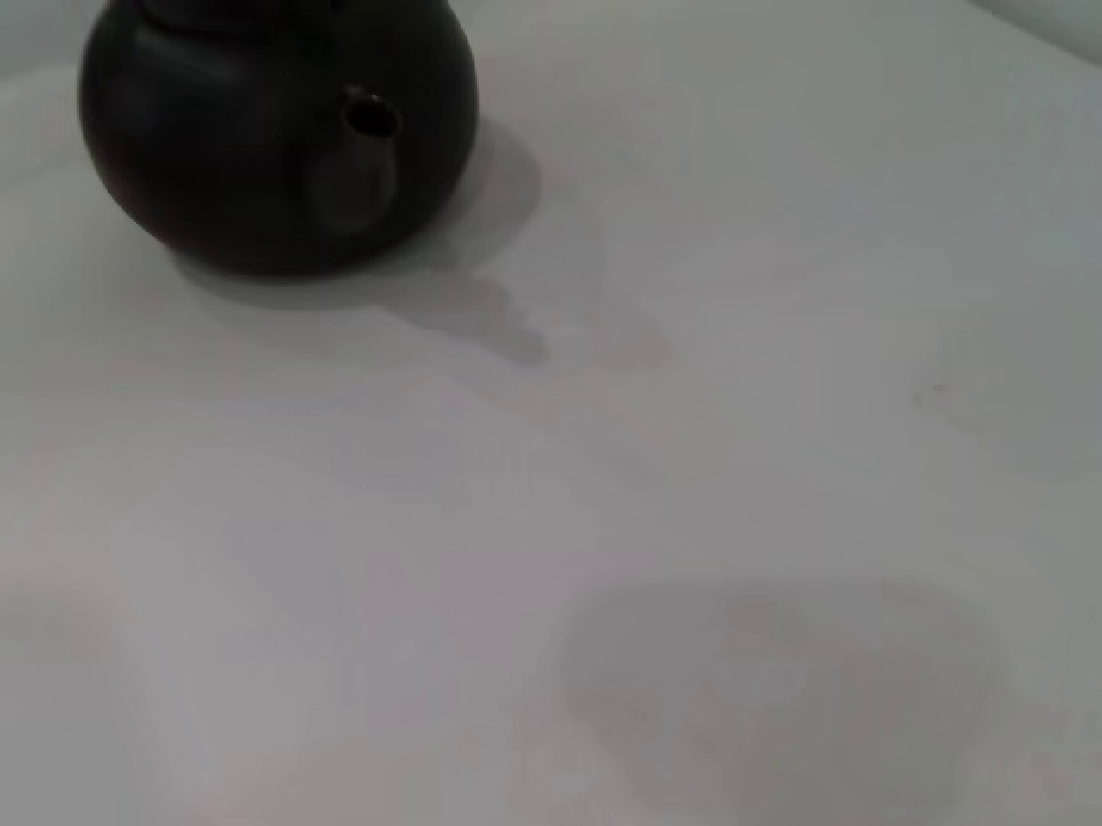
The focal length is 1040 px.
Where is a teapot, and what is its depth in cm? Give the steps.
Pixel: (276, 129)
Edge pixels: (85, 139), (474, 139)
Size in the image = 474 − 85 = 389 px
True size ≈ 12.6 cm
Depth = focal length × true size / size in the image = 1040 × 12.6 / 389 = 33.7 cm
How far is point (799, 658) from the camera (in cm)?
26.0
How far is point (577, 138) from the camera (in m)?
0.429
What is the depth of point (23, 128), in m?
0.462
